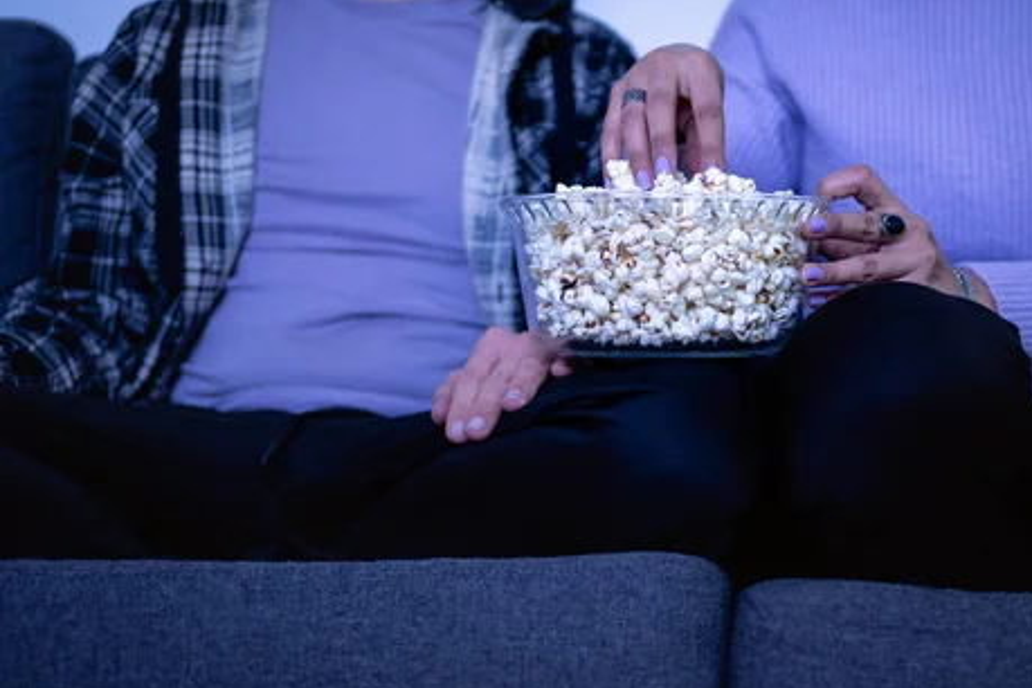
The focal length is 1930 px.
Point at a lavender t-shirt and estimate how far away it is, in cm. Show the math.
Pixel: (349, 214)
Endpoints: (313, 408), (394, 3)
Apparent size = √((394 - 313)² + (408 - 3)²) = 413 px
Real size ≈ 40.6 cm
Depth = focal length × real size / apparent size = 1930 × 40.6 / 413 = 189.7 cm
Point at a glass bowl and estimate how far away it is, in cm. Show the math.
Pixel: (662, 270)
Endpoints: (520, 266), (799, 275)
Apparent size = √((799 - 520)² + (275 - 266)²) = 279 px
Real size ≈ 19.5 cm
Depth = focal length × real size / apparent size = 1930 × 19.5 / 279 = 134.9 cm
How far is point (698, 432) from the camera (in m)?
1.369
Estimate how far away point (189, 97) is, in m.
1.921
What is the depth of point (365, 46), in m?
1.968
